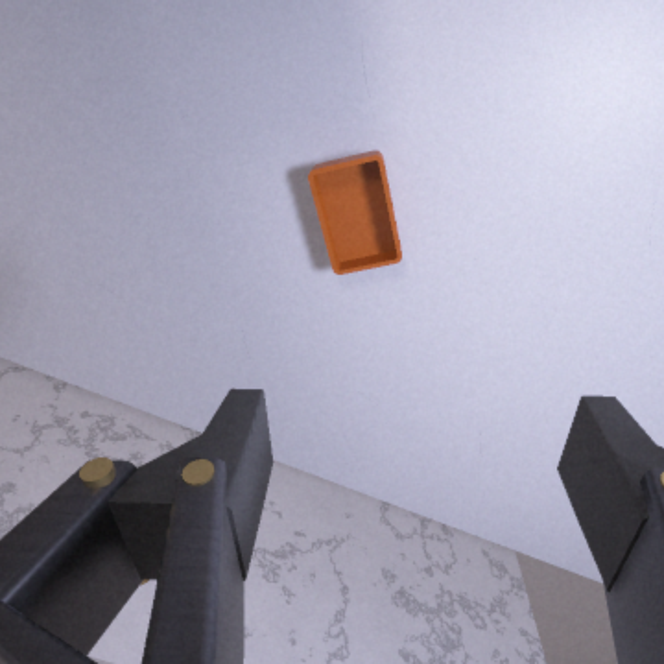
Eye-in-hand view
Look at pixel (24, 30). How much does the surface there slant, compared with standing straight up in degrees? 90
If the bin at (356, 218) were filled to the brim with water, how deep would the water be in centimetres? 2
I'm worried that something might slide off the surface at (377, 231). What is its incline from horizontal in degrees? 0
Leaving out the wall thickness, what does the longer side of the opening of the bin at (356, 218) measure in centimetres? 7
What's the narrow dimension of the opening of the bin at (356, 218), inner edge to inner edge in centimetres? 4
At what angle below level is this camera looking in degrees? 62
